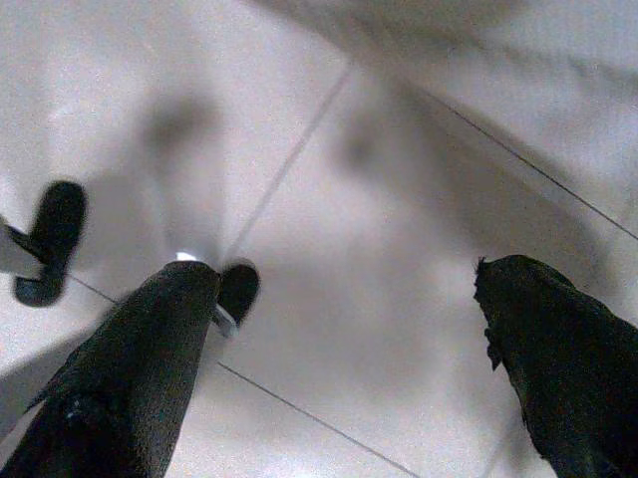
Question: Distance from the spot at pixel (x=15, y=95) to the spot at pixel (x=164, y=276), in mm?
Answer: 701

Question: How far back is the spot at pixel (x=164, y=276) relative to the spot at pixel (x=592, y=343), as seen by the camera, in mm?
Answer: 24

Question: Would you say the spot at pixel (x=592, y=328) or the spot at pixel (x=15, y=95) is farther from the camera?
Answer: spot at pixel (x=15, y=95)

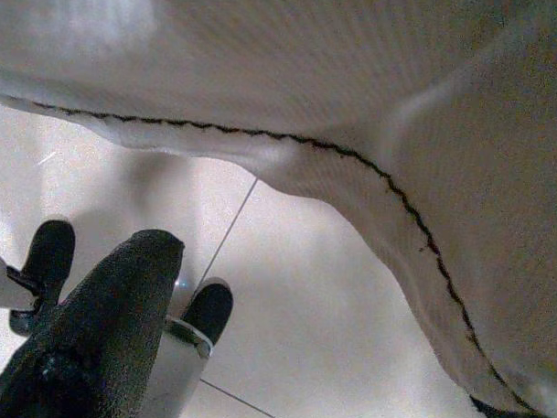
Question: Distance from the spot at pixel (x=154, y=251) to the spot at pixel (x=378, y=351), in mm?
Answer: 611

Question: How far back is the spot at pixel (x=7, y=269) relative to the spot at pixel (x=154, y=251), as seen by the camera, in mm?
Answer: 423

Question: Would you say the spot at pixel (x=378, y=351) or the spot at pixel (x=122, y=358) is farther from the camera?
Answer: spot at pixel (x=378, y=351)

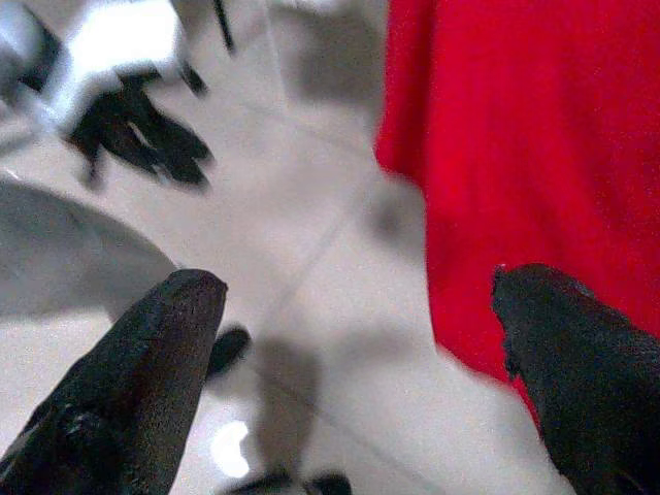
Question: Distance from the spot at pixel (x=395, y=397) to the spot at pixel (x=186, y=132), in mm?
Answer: 578

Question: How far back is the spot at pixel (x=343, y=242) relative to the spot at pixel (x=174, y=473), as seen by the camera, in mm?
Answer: 803

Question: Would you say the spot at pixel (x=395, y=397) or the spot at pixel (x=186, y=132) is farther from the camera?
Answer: spot at pixel (x=395, y=397)

